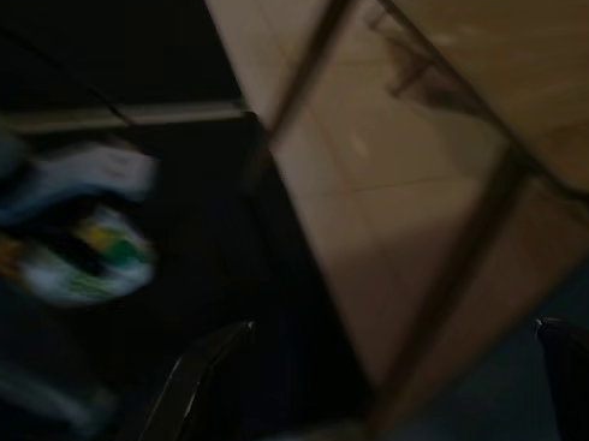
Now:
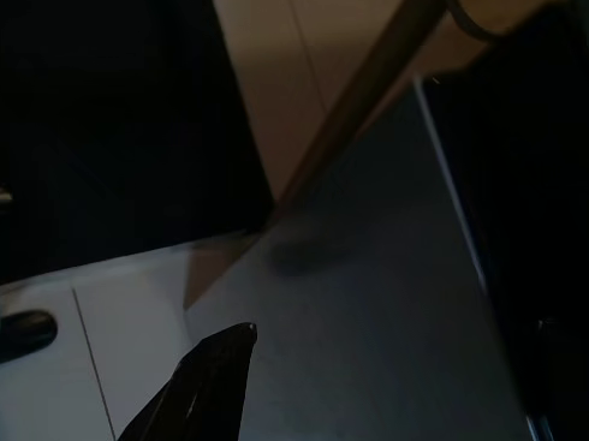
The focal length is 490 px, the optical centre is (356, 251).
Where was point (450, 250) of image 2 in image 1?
out of view
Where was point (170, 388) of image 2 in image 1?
on the gripper
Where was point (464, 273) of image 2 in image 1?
out of view
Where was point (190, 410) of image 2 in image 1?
on the gripper
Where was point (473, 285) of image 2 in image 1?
out of view
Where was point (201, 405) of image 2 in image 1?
on the gripper
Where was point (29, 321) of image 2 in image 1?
out of view
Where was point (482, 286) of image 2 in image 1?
out of view
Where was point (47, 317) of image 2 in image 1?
out of view
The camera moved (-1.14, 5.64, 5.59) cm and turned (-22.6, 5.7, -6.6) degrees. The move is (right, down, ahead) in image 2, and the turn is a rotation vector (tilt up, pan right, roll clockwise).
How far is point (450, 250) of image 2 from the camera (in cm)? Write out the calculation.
Same point in image 1: out of view, so can't triangulate
Estimated depth: about 12.9 cm
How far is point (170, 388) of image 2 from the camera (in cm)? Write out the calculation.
Same point in image 1: it moves with the camera, so can't triangulate
Estimated depth: about 8.0 cm
